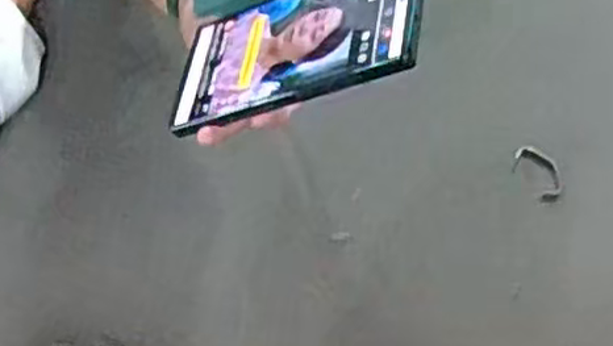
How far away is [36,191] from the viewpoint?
569 millimetres

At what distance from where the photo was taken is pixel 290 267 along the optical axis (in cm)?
53.3

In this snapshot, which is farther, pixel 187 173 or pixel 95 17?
pixel 95 17

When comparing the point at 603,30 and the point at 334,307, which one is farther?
the point at 603,30

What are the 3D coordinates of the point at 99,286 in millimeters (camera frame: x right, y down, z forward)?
(-127, 69, 538)

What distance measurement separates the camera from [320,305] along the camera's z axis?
0.52 meters

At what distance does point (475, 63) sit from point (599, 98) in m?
0.09

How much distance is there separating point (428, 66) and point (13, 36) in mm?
287

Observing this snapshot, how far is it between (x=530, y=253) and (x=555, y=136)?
90mm

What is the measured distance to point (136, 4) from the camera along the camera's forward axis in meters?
0.62

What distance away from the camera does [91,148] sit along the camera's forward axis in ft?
1.90

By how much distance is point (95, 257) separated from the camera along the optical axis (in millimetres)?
546

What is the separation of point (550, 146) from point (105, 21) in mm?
323

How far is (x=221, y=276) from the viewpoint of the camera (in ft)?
1.75

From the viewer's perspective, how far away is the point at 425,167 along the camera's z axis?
0.56 m

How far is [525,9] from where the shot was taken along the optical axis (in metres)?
0.63

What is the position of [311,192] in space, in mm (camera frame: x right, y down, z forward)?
(3, 13, 551)

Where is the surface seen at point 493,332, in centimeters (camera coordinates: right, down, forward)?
(11.0, 9.3, 50.5)

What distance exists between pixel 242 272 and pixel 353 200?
0.272 ft

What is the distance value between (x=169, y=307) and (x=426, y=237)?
163mm

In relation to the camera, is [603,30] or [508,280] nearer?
[508,280]
